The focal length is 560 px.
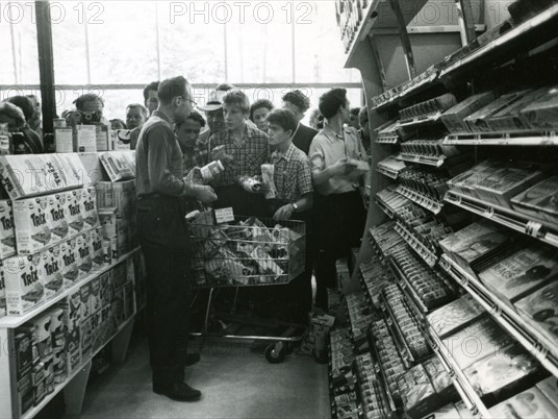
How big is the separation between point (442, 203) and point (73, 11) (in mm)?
12689

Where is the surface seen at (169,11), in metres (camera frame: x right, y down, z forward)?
(-2.27, -4.08, 11.47)

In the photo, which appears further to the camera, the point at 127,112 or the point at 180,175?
the point at 127,112

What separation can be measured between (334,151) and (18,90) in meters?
9.80

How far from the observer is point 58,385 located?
3086 millimetres

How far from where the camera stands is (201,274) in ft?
13.2

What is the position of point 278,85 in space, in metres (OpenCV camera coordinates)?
(-0.01, -2.62, 11.82)

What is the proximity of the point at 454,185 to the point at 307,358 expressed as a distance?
8.85 feet

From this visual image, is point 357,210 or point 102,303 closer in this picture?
point 102,303

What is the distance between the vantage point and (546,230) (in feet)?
4.39

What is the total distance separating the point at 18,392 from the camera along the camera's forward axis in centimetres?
265

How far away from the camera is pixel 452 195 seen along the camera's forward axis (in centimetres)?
210

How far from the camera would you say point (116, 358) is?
425 centimetres

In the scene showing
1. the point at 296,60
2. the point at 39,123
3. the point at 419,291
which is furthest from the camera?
the point at 296,60

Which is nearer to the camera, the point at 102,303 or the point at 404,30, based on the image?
the point at 404,30

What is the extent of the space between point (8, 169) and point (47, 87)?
1449 millimetres

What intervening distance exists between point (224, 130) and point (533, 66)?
3.02 m

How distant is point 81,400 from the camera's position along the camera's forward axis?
3428mm

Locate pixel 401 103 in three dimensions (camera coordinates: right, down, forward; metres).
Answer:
(0.80, -0.69, 3.63)

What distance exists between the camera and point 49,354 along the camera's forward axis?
297 centimetres

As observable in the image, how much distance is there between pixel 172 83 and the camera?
3.70m

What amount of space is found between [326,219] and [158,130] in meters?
1.76

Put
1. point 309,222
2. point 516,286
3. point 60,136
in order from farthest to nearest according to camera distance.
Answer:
point 309,222 → point 60,136 → point 516,286
